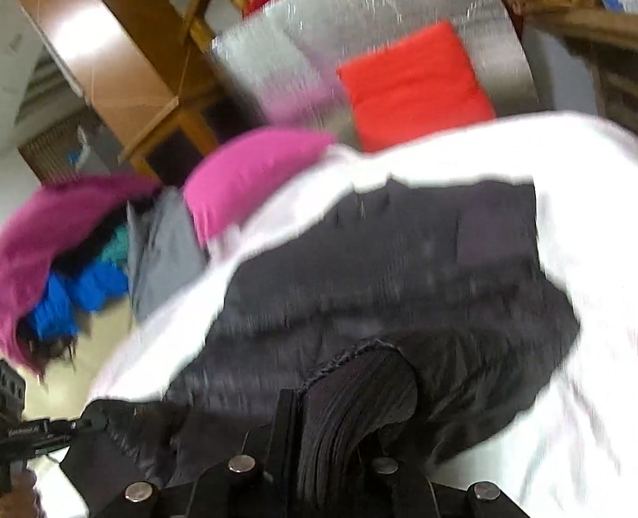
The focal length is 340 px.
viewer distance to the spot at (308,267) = 0.456 meters.
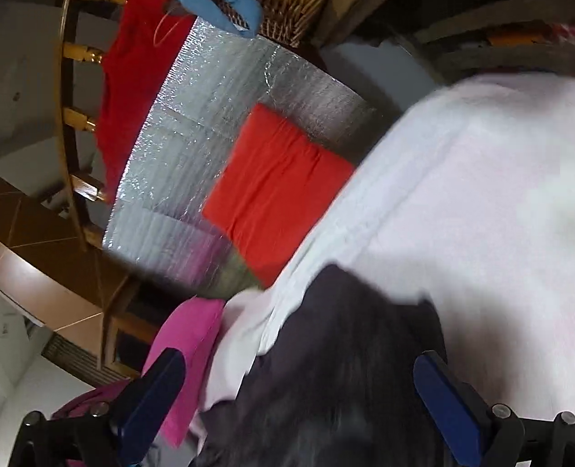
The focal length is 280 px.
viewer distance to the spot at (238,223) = 0.803 meters.
